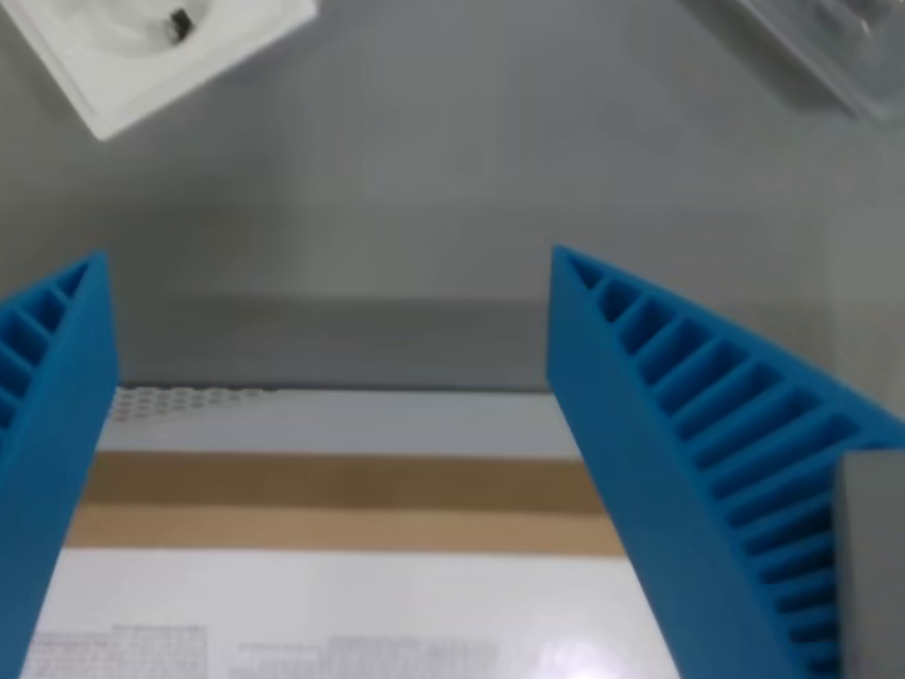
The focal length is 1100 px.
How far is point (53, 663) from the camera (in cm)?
30.9
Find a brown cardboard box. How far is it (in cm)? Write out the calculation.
Location: (145, 501)
Opposite edges: (344, 548), (346, 457)
Apparent size = √((346 - 344)² + (548 - 457)²) = 91 px
Physical size ≈ 2.6 cm
Distance from the camera = focal length × physical size / apparent size = 1100 × 2.6 / 91 = 31.4 cm
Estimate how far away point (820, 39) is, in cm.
28.1
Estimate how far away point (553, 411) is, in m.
0.333
